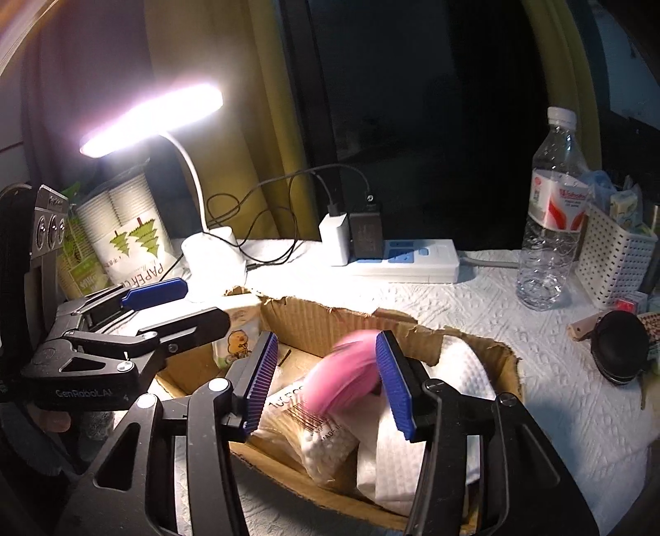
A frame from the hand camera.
[request] Locate a torn cardboard box with one point. If something is missing from the image, reply "NOT_FOUND".
[reply] (321, 322)
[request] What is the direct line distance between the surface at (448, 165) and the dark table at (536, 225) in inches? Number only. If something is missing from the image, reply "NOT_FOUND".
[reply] NOT_FOUND
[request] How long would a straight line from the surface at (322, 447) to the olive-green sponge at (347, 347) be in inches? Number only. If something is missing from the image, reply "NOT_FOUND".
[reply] NOT_FOUND
